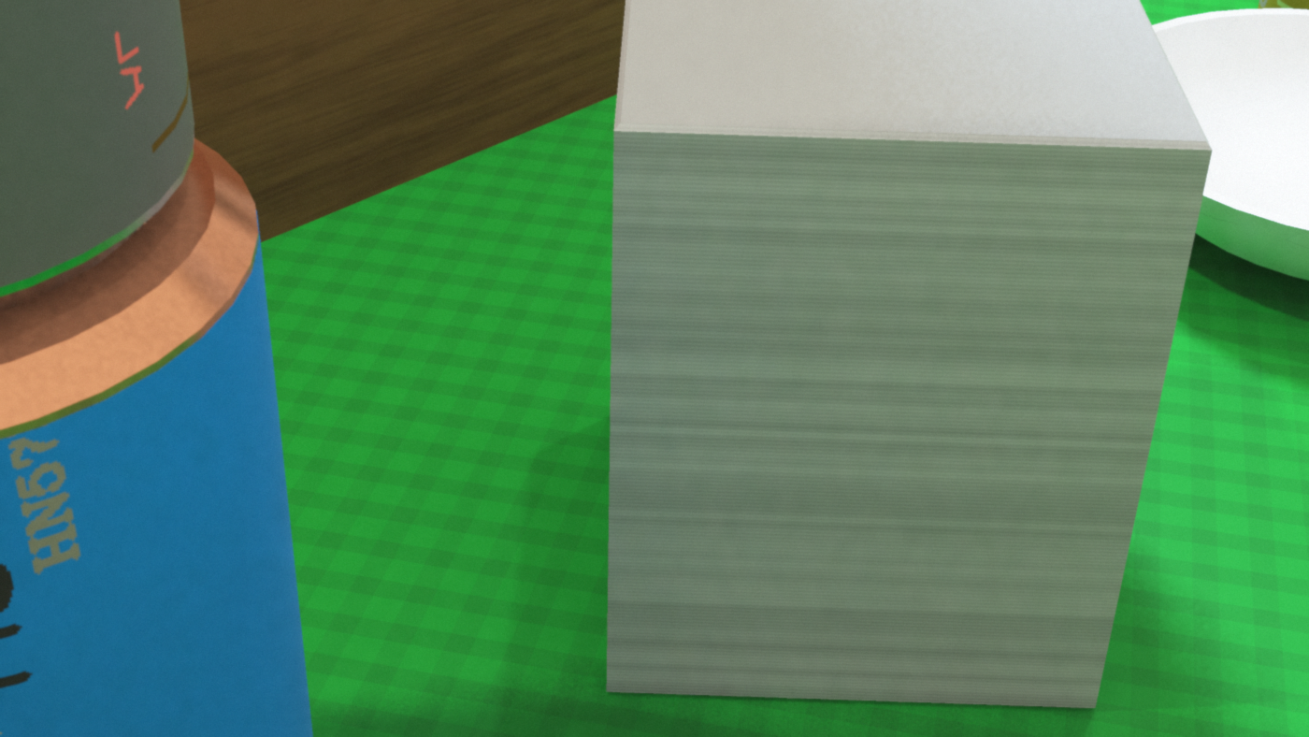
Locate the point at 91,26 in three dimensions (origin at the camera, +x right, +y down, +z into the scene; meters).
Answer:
(-0.050, -0.030, 0.168)

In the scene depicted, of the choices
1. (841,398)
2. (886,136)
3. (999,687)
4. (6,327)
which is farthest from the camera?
(999,687)

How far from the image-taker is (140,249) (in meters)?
0.186

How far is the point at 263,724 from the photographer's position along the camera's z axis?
0.214 metres

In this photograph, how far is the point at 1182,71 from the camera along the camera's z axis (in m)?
0.448

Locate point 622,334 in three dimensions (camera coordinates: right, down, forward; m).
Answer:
(-0.004, -0.005, 0.255)

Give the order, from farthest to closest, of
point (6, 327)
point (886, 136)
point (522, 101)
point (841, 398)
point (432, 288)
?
point (522, 101)
point (432, 288)
point (841, 398)
point (886, 136)
point (6, 327)

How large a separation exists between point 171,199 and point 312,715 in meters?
0.116

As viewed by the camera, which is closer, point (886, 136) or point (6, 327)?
point (6, 327)

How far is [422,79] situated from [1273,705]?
228 mm

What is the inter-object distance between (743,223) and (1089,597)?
8.2 cm

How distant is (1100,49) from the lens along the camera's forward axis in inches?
10.29

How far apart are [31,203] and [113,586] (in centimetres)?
3.9

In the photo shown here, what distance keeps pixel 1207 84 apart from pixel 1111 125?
0.225 m

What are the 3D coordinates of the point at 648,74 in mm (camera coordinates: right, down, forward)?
(-1, -39, 251)

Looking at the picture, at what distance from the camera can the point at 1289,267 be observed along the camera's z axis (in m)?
0.383

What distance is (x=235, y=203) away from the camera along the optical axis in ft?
0.651

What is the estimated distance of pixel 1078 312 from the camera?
25.2cm

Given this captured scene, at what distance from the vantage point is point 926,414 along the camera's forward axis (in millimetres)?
262

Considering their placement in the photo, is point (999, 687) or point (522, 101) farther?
point (522, 101)

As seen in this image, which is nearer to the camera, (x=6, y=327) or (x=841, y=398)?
(x=6, y=327)

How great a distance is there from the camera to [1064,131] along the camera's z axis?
0.240 metres

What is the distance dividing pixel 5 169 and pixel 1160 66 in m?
0.158
